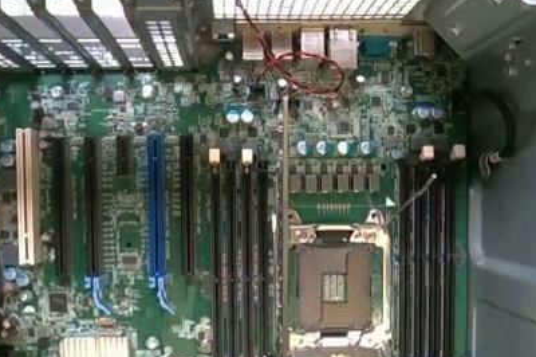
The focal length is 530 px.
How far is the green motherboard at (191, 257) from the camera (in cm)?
34.7
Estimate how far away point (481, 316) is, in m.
0.338
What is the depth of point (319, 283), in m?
0.350
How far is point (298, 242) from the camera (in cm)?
34.6
